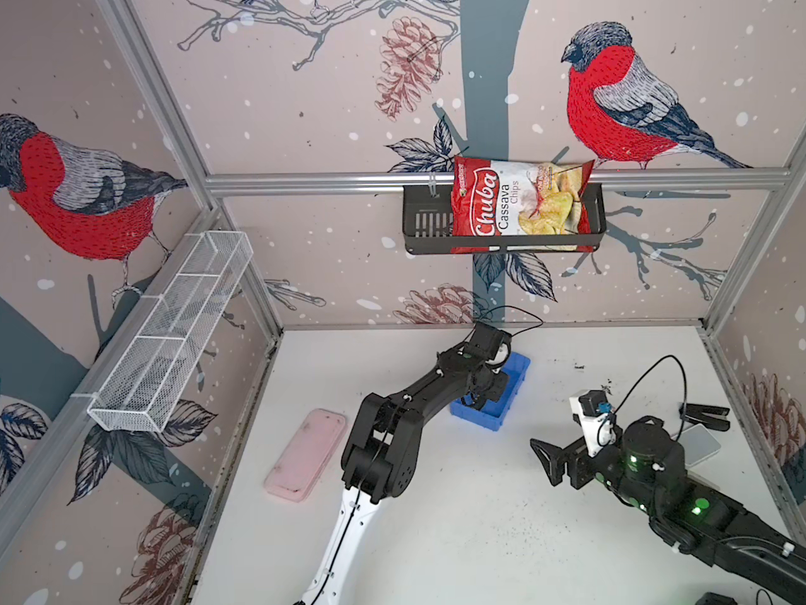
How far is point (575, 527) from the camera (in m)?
0.89
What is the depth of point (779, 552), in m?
0.50
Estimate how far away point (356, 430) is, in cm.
65.0
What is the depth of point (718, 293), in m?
1.20
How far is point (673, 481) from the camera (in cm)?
56.8
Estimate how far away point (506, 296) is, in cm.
121.2
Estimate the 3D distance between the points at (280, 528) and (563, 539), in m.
0.55
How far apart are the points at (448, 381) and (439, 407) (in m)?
0.04
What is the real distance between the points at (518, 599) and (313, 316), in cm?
86.6
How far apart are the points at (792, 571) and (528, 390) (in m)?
0.66
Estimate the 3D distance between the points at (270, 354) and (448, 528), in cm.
70.4
